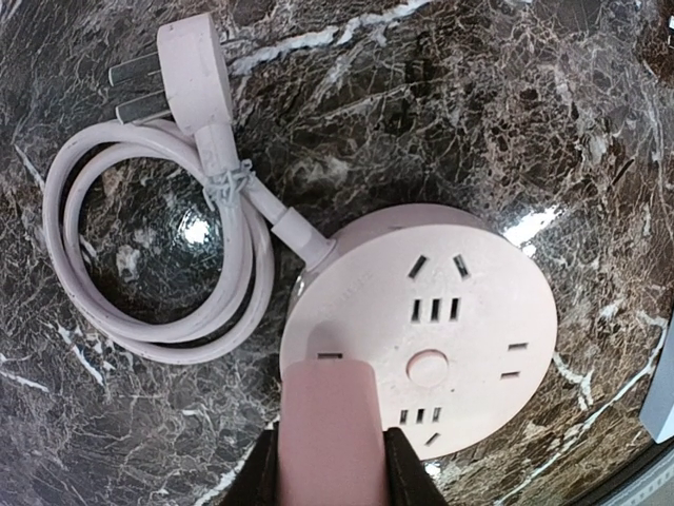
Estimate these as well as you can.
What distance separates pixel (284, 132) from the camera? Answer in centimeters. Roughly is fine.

12

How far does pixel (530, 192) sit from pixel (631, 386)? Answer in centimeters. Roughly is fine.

15

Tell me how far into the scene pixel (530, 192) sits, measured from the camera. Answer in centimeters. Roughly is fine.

12

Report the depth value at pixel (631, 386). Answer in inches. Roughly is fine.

6

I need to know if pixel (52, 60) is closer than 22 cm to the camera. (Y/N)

Y.

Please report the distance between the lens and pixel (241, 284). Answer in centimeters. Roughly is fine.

12

